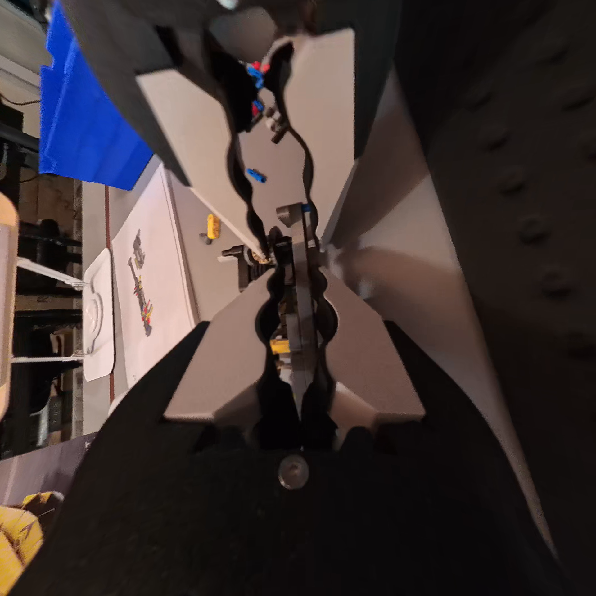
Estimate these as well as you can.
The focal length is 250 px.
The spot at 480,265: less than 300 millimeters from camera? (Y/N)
Y.

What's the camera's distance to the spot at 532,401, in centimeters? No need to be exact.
Around 10 centimeters.

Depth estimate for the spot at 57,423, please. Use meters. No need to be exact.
Around 2.92 meters.

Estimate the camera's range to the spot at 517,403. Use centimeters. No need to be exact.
Around 10 centimeters.

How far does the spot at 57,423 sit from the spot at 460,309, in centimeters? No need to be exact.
Around 427 centimeters.

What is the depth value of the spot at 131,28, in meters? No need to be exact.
Around 0.07 meters.

